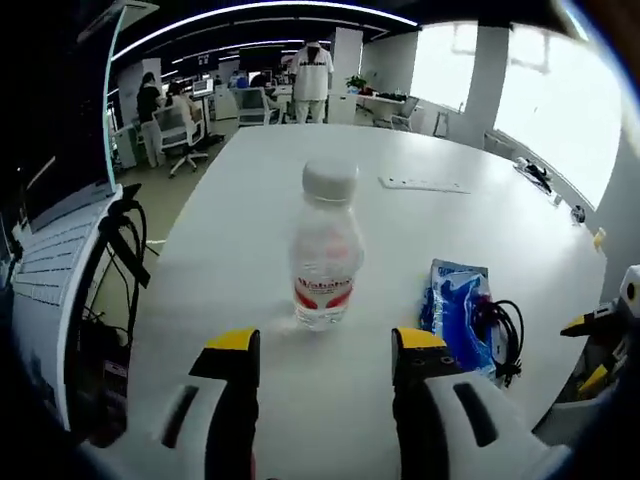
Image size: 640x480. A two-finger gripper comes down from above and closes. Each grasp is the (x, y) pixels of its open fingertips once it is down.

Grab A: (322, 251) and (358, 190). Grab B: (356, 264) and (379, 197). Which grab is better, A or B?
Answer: A

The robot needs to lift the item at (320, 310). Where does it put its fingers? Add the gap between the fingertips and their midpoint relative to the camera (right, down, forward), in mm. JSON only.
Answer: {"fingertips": [[281, 215], [369, 224]], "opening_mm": 53, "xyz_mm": [-1, -11, 125]}

